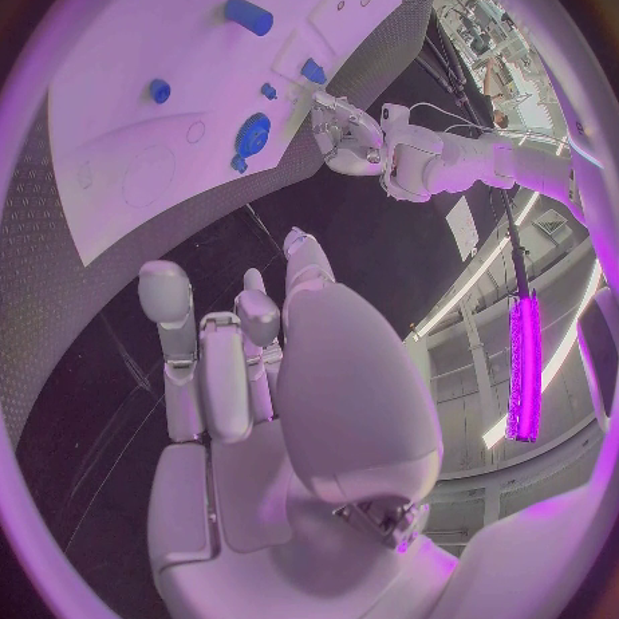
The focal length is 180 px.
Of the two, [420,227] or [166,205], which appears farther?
[420,227]

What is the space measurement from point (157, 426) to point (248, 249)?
31.69 inches

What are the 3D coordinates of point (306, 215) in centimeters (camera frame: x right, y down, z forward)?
(-2.0, -46.7, 106.2)

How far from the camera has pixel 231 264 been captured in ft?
2.76

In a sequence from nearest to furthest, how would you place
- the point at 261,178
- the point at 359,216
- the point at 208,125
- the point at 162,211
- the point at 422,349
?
the point at 208,125, the point at 162,211, the point at 261,178, the point at 359,216, the point at 422,349

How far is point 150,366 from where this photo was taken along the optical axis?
0.54 meters

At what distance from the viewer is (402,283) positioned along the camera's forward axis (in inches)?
41.47

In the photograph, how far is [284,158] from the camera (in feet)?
1.26

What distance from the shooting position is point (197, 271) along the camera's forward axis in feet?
2.40

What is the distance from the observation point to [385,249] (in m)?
1.03

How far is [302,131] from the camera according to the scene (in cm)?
34.0

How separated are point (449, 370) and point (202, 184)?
10.882 feet

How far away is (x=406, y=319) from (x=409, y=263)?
0.29 m

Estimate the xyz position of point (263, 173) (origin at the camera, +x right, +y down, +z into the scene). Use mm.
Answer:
(-103, -246, 358)

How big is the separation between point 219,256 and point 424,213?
3.882 feet

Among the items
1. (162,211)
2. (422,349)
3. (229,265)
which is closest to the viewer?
(162,211)

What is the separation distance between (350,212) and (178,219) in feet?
3.20

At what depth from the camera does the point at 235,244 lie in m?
0.89

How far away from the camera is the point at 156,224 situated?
0.18 meters

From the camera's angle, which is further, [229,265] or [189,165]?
[229,265]

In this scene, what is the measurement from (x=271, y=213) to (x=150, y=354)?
0.92m

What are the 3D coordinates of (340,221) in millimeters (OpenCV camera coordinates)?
(191, -424, 1037)

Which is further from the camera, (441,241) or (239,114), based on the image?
(441,241)
